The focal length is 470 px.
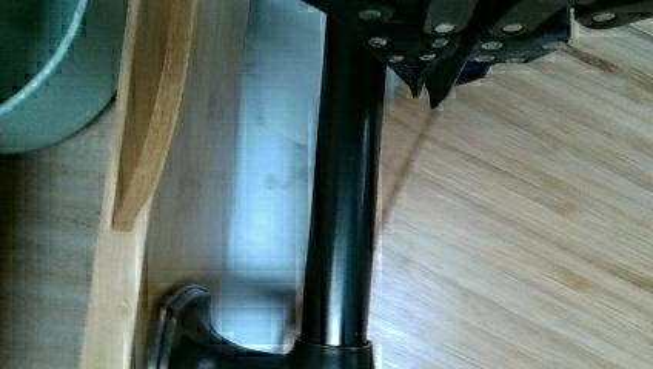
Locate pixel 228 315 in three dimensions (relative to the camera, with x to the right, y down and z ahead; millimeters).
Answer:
(-48, 63, 220)

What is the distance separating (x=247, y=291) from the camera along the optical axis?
22.1 cm

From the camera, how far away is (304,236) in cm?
22.5

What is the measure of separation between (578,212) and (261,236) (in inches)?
5.87

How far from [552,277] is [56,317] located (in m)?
0.227

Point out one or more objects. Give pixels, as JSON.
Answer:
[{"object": "dark bar", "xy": [344, 191]}, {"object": "green bowl", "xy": [30, 76]}]

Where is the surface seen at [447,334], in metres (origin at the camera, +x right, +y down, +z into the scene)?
(0.051, 0.070, 0.214)

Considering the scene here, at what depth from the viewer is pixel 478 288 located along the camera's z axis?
0.218 m

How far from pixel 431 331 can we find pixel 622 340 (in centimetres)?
8.9

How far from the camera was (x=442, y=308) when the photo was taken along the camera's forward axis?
216 mm

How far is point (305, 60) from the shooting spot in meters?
0.233

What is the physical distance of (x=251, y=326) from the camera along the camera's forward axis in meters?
0.220

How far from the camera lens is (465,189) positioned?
22.4 cm

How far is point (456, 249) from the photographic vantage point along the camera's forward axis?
8.65 inches
